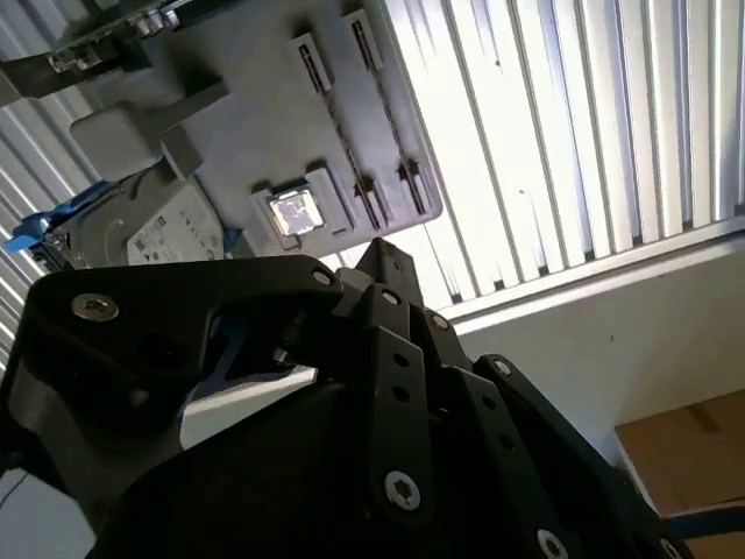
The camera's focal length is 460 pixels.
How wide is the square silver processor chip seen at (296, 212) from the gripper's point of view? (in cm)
about 3.5 cm
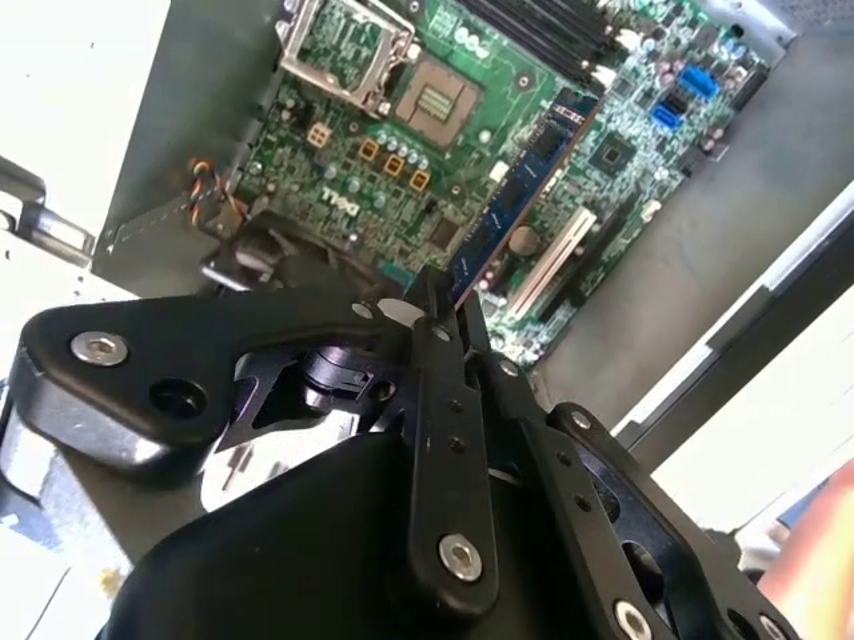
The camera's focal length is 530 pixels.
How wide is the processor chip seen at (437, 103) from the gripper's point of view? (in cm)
about 4.1 cm
